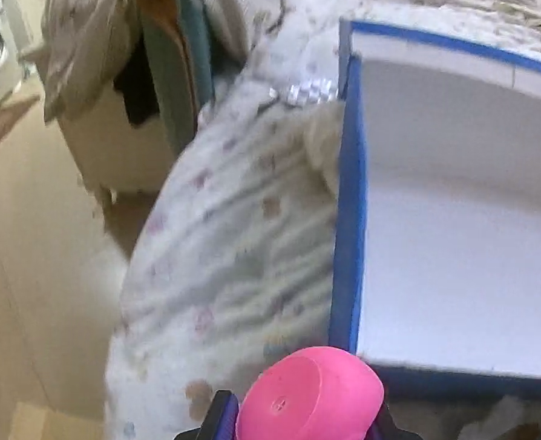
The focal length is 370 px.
I'd like the distance from the camera to pixel (216, 132). I'd estimate 0.445 m.
is pixel (216, 190) more distant from the lens than pixel (352, 382)
Reply YES or NO. YES
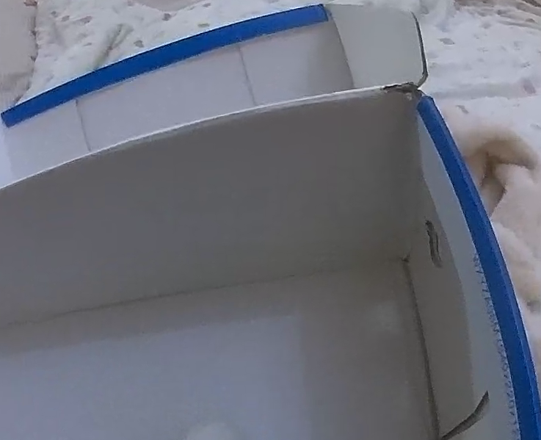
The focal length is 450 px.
I'd like the distance from the camera to pixel (62, 413). I'd estimate 0.243 m.
is pixel (400, 245) more distant from the lens than pixel (274, 176)
Reply YES or NO. YES
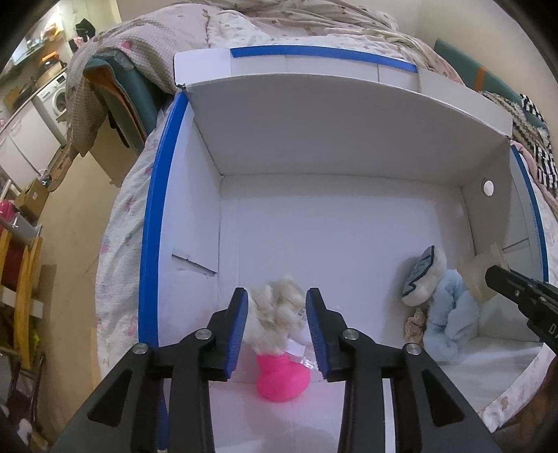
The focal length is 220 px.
I'd like the distance from the camera to pixel (215, 221). I'd estimate 0.199 m.
is pixel (278, 218) more distant from the lens than pixel (98, 176)
Reply YES or NO. NO
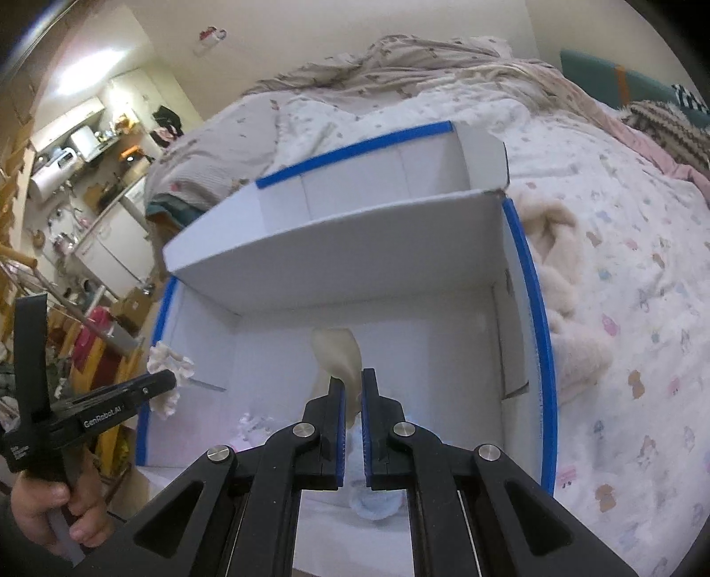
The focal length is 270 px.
I'd like the distance from the camera to pixel (450, 183). I'd estimate 0.341 m.
is pixel (265, 507) more distant from the lens than pixel (195, 308)
Reply YES or NO. NO
